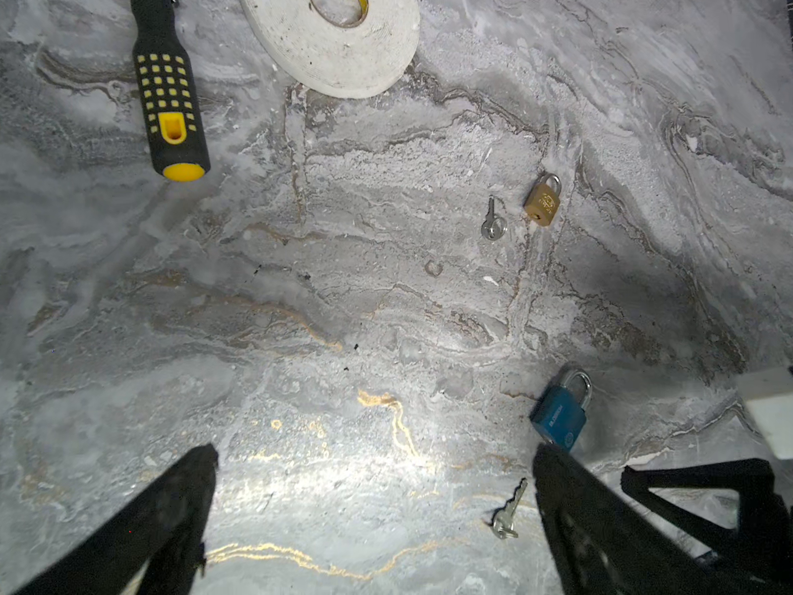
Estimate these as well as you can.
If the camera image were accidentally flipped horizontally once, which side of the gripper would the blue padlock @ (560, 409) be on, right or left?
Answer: left
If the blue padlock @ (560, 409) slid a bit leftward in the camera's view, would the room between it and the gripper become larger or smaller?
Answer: smaller
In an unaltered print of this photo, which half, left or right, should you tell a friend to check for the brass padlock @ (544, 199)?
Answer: right
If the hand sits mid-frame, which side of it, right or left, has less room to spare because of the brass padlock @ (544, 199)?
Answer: right
